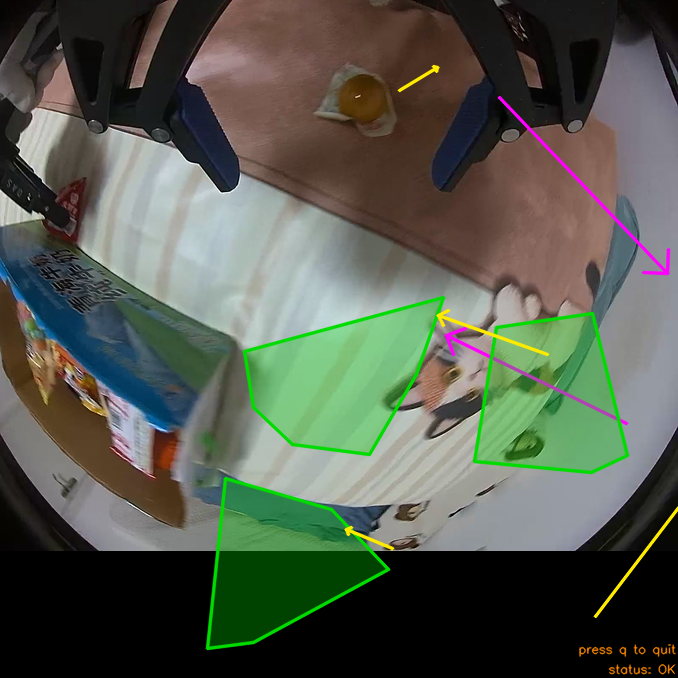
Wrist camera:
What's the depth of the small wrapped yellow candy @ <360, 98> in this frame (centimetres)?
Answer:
15.9
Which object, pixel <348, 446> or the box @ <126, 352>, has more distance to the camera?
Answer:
pixel <348, 446>
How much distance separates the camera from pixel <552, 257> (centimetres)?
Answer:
17.6
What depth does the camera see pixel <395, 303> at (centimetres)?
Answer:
18.4
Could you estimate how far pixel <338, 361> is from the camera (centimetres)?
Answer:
19.0
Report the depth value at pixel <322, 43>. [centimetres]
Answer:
15.7
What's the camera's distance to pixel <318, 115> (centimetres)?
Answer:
17.2
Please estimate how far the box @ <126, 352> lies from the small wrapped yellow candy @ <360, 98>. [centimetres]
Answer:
23.3
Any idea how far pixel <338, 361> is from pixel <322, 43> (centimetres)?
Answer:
25.9
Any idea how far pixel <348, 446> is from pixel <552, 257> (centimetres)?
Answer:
26.1
